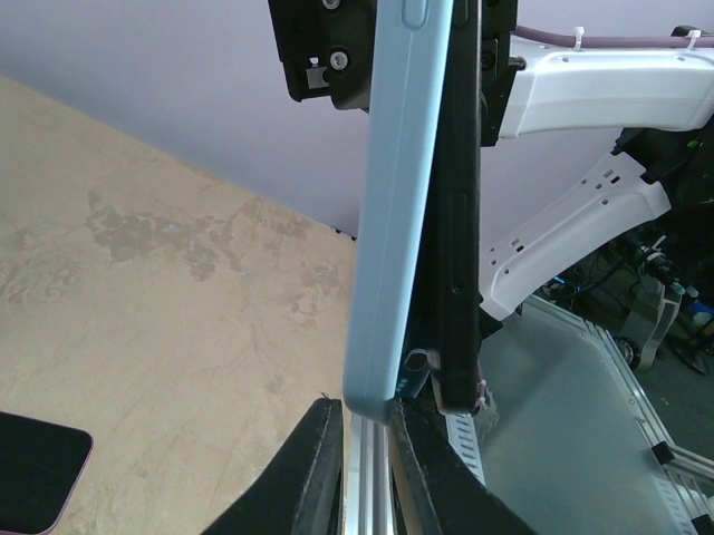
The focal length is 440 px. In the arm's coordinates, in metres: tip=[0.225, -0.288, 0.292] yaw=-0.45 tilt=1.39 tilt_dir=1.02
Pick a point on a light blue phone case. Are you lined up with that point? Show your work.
Light blue phone case: at (413, 32)
Spot straight below the gripper: (364, 422)
Gap right in the image ≈ -0.026 m (as if seen from straight overhead; perspective puts the point's pixel right of the landing spot)
Gap up in the image ≈ 0.021 m
Image right, in the arm's axes = (cos(yaw), sin(yaw)) = (cos(-0.45), sin(-0.45)) = (0.900, -0.435)
Image up, in the arm's axes = (-sin(yaw), cos(yaw)) = (0.435, 0.900)
Move = gap right × image right + gap up × image up = -0.026 × (0.900, -0.435) + 0.021 × (0.435, 0.900) = (-0.014, 0.030) m
Target = tip + move = (0.225, -0.288) + (-0.014, 0.030) = (0.211, -0.258) m
Length of the move = √((-0.014)² + 0.030²) = 0.033 m
Lined up (within 0.02 m)? 0.033 ≥ 0.02, so no
